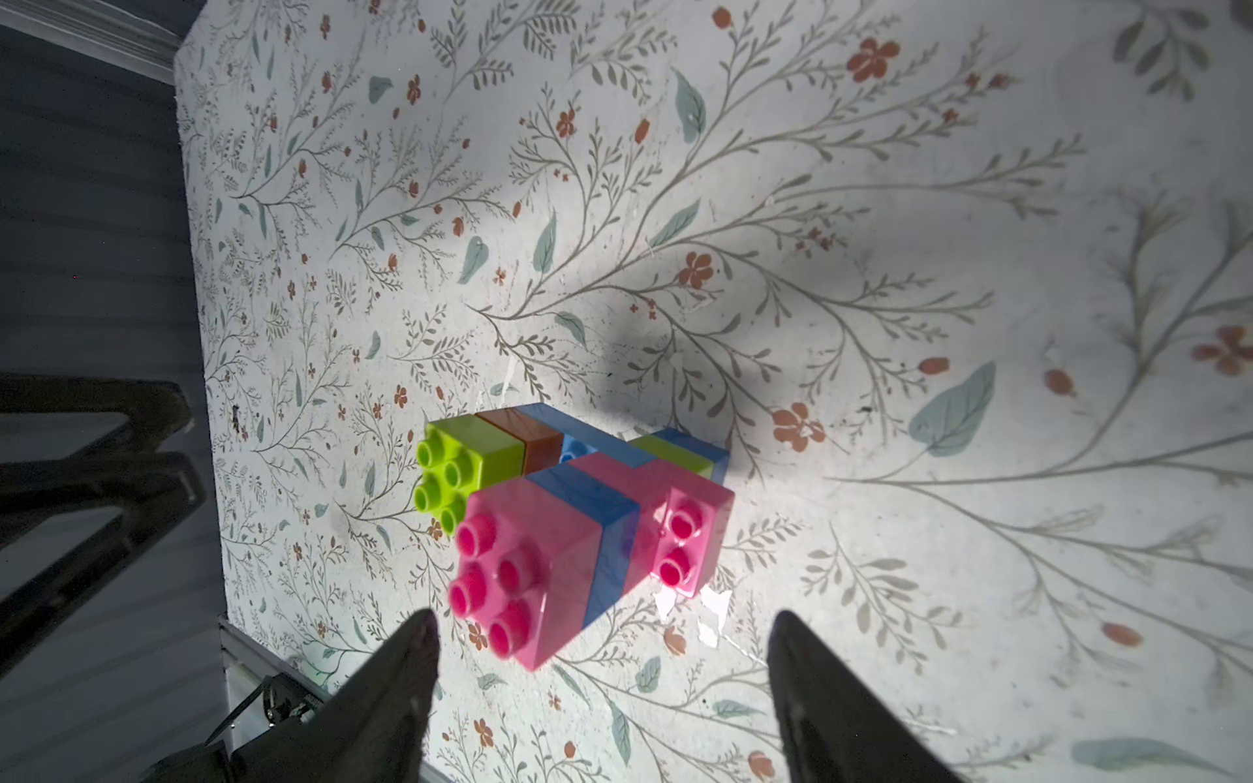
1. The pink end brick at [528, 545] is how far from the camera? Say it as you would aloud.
Four inches
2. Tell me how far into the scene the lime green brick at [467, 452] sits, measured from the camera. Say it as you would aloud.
Six inches
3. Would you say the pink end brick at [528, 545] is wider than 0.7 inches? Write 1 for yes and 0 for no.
1
